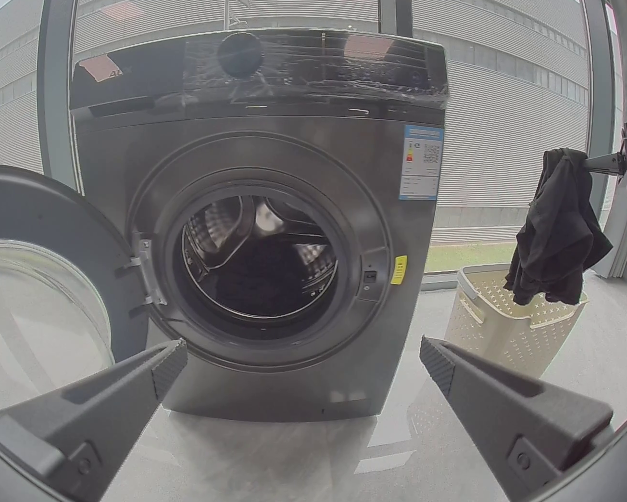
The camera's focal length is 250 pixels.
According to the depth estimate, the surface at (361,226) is 15 in from the camera.
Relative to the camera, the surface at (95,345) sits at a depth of 10 in.
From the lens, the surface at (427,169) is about 14 in away.
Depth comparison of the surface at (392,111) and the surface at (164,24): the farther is the surface at (164,24).
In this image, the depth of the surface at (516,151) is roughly 38 in.
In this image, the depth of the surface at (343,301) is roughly 17 in.
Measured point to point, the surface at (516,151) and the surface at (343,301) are 48 in apart.
